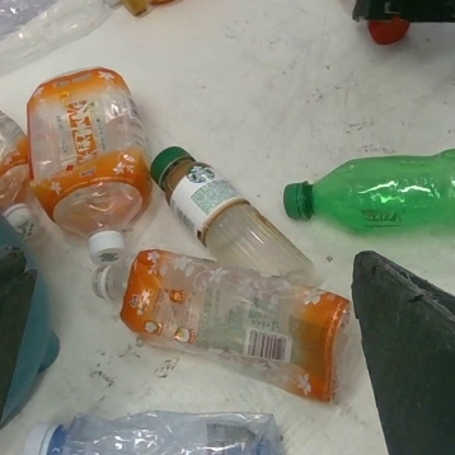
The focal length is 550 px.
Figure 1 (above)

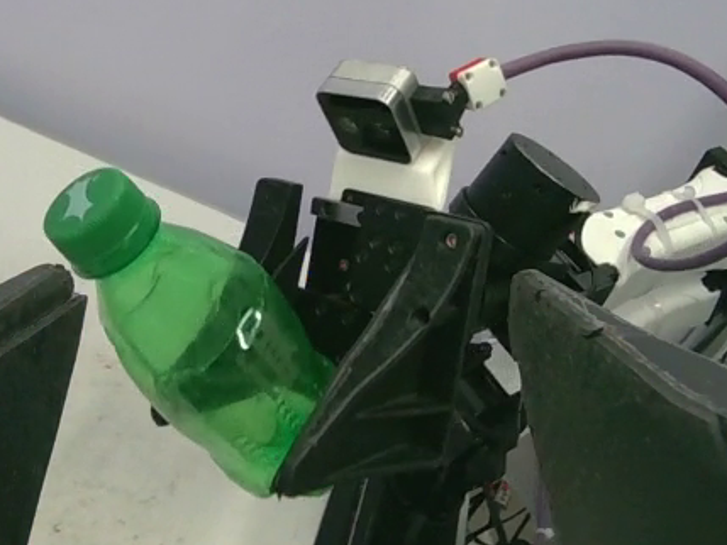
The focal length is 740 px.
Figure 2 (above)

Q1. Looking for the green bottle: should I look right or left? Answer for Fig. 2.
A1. left

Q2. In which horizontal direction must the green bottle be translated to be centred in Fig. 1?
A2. left

